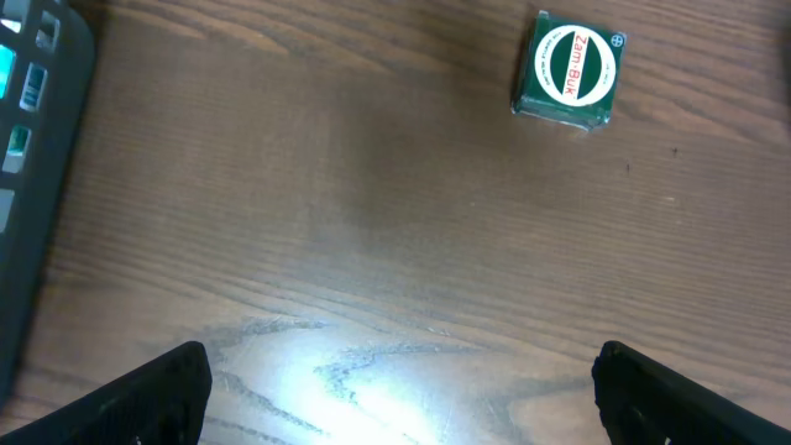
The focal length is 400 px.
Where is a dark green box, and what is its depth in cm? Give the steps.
Pixel: (570, 72)
Edge pixels: (558, 120), (581, 25)
Size in the image = √((581 - 558)² + (120 - 25)²) = 98 px
Real size ≈ 6.4 cm
Distance from the camera = focal length · real size / size in the image = 400 · 6.4 / 98 = 26.1 cm
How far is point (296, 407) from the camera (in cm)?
27.2
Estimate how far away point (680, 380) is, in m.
0.07
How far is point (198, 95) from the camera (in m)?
0.28
